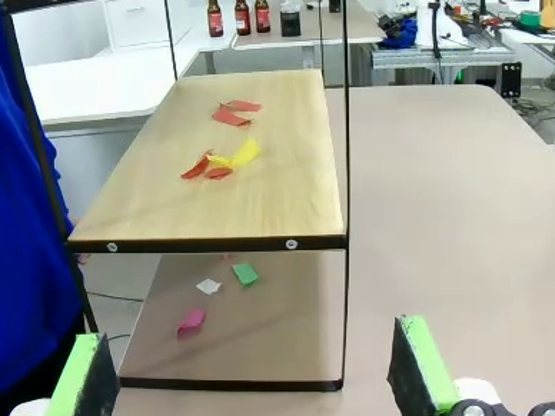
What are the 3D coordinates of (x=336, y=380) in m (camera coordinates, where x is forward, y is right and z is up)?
(0.426, 0.053, -0.147)

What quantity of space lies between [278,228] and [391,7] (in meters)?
2.624

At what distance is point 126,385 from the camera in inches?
17.10

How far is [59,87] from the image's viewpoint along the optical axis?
51.58 inches

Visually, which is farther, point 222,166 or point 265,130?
point 265,130

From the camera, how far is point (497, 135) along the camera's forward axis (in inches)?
33.18

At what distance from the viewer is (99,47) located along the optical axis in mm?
2404

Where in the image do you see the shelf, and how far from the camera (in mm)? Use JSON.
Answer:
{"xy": [226, 176], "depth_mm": 421}

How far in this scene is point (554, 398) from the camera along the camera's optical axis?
1.275ft

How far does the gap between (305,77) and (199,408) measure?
0.411m

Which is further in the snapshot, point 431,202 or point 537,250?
point 431,202

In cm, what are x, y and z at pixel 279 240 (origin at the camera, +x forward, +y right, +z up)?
(34.7, 0.2, -2.2)

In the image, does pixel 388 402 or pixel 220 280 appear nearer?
pixel 388 402

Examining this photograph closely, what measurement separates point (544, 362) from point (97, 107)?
3.376ft

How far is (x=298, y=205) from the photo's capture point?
37.7 centimetres

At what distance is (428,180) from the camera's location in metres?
0.722

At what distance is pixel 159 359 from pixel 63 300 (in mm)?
266

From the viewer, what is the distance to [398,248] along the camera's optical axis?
593 mm
